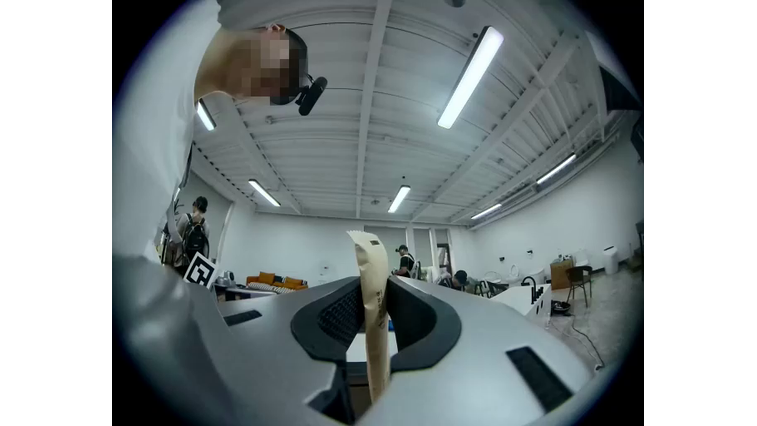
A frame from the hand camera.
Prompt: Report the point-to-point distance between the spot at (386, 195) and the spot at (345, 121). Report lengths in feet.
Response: ~6.6 ft

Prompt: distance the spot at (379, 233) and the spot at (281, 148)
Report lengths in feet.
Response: ~12.1 ft

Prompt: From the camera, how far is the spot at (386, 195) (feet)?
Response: ~10.5 ft

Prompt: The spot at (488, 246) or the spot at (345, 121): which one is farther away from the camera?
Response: The spot at (488, 246)

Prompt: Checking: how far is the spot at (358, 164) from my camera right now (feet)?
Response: ~6.5 ft

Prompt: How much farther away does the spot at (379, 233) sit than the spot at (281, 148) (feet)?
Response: ~8.9 ft

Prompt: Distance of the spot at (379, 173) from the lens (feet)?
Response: ~8.0 ft

